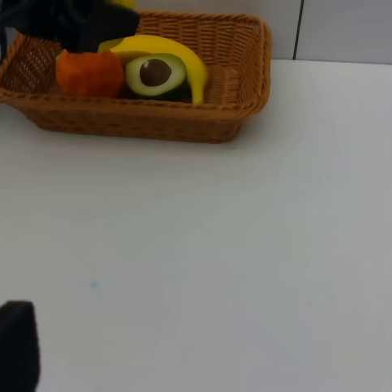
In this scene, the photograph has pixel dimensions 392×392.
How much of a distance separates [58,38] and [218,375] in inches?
12.25

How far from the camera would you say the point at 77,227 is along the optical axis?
482 millimetres

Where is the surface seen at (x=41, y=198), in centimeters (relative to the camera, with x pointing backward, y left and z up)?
(-50.8, 15.8, -0.3)

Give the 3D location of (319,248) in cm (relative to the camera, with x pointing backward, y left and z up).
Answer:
(-46.0, -11.6, -4.9)

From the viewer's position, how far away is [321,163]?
0.539 metres

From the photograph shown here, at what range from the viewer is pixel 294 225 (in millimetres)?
478

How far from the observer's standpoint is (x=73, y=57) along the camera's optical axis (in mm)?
553

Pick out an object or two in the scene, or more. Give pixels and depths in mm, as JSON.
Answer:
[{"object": "halved avocado", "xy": [154, 73], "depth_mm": 560}, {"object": "banana", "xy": [182, 54], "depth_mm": 596}, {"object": "white table", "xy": [215, 245], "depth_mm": 464}]

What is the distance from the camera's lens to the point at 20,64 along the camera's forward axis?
0.575 meters

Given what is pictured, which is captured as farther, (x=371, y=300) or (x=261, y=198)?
(x=261, y=198)

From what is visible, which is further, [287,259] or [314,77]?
[314,77]

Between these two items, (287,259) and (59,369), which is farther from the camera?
(287,259)

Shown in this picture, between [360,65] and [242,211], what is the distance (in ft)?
1.039

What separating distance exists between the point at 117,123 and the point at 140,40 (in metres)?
0.137

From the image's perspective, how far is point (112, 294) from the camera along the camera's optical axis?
0.429 meters

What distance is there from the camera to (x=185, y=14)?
2.024 feet

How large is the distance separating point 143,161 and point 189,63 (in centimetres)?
13.8

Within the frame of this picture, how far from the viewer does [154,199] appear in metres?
0.505
